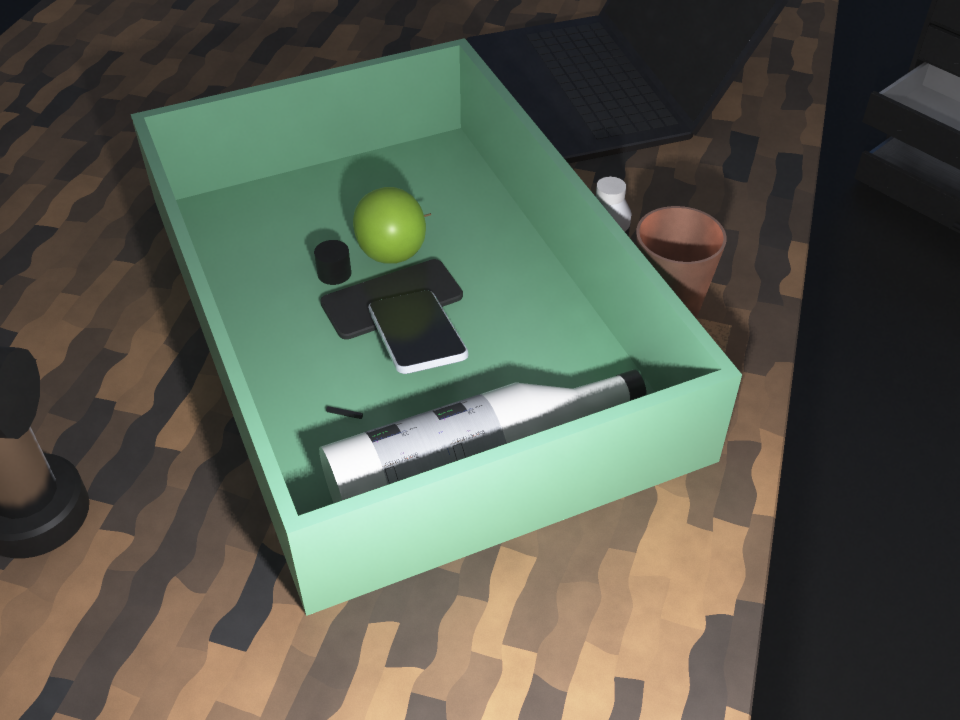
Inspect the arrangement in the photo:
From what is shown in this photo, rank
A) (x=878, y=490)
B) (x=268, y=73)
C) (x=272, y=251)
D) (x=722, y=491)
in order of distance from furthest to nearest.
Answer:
(x=878, y=490) > (x=268, y=73) > (x=272, y=251) > (x=722, y=491)

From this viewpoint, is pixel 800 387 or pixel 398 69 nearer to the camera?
pixel 398 69

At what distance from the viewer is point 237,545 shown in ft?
3.034

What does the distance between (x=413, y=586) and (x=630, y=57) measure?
0.861 meters

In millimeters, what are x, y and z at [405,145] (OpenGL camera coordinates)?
(-93, 268, -1325)

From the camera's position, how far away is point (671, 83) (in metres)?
1.374

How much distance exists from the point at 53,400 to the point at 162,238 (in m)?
0.251

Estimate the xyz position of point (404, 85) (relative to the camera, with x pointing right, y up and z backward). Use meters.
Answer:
(-0.091, 0.330, -1.273)

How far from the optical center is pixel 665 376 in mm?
1011

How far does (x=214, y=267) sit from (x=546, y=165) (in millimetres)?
381

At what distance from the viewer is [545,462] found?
86.8cm

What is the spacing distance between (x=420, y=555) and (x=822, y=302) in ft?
4.862

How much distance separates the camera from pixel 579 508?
94.1 centimetres

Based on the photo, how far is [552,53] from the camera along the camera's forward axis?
1.457m

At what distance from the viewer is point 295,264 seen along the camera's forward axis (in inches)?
46.16

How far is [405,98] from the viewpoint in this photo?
1.286 metres

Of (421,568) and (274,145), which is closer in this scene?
(421,568)

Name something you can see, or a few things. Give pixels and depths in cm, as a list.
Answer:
- cylinder (332, 262): 112.6 cm
